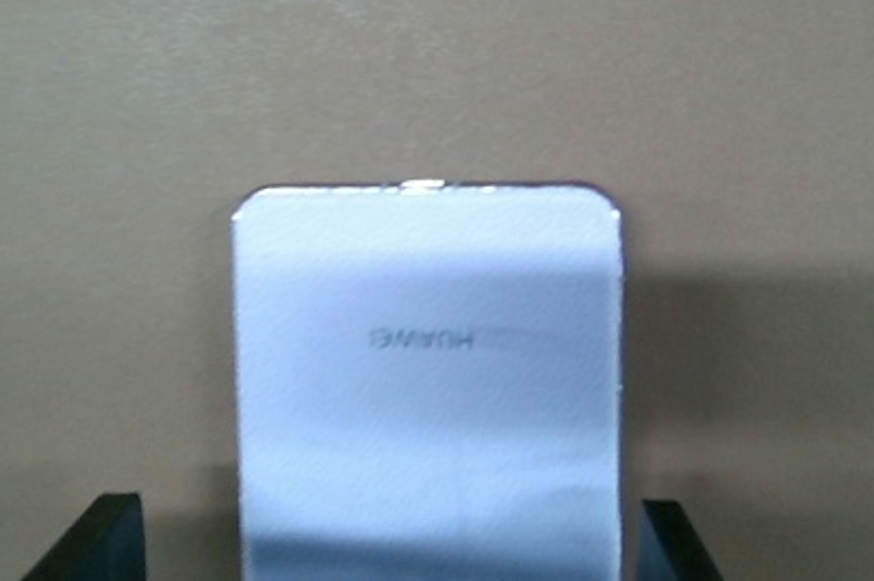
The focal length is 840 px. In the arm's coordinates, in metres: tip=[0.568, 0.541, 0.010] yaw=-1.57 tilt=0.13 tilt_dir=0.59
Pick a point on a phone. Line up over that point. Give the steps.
Phone: at (430, 406)
Spot straight below the gripper: (399, 521)
Error right in the picture: about 0.007 m
Error up in the picture: about 0.023 m
Picture right, in the arm's axes = (cos(yaw), sin(yaw)) = (cos(-1.57), sin(-1.57)) = (0.001, -1.000)
Picture up, in the arm's axes = (-sin(yaw), cos(yaw)) = (1.000, 0.001)
Move = error right * picture right + error up * picture up = 0.007 * (0.001, -1.000) + 0.023 * (1.000, 0.001) = (0.023, -0.007) m
Goal = tip + move = (0.568, 0.541) + (0.023, -0.007) = (0.591, 0.534) m
Length of the move = sqrt(0.023^2 + (-0.007)^2) = 0.024 m
Lined up before the move (within 0.02 m)? 0.024 >= 0.02, so no
